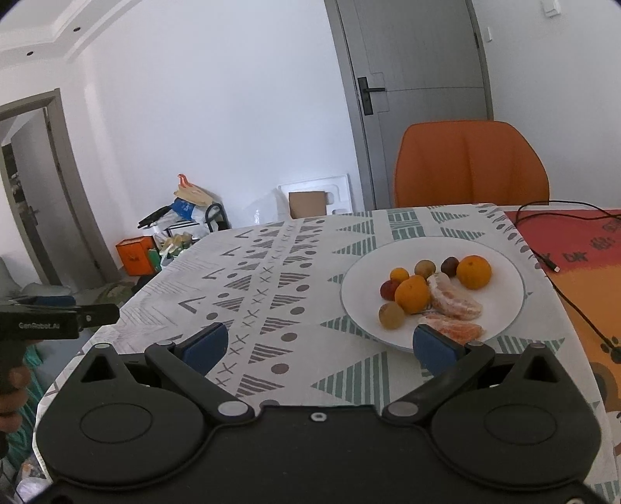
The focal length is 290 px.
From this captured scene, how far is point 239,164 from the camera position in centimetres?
181.8

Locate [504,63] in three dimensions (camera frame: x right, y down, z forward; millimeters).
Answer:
(934, -975, 985)

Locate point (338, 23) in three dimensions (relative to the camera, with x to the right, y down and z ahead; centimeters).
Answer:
(11.0, -133.4, 125.7)

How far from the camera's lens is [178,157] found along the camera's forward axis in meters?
1.863

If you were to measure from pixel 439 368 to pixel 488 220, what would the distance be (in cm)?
44.3

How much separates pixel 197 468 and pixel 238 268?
1.504 feet

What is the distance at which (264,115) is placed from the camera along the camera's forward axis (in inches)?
64.27

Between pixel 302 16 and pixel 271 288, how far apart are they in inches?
66.51

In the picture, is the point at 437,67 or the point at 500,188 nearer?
the point at 500,188

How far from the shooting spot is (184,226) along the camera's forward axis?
1911 millimetres

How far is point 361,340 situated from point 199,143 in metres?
1.943

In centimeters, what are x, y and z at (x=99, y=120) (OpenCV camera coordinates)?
(-191.3, -119.0, 177.9)

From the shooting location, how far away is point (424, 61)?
1288 millimetres

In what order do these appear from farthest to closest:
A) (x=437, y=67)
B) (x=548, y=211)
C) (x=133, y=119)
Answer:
1. (x=133, y=119)
2. (x=437, y=67)
3. (x=548, y=211)

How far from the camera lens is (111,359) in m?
0.067

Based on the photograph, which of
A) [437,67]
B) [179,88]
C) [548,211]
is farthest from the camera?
[179,88]

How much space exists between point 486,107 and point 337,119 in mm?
908

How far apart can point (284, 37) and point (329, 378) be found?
1807mm

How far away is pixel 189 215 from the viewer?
1799 mm

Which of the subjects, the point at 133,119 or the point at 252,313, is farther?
the point at 133,119

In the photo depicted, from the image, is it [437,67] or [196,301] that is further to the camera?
[437,67]

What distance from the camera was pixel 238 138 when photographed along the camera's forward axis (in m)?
1.734

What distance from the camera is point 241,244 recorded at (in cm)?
57.7
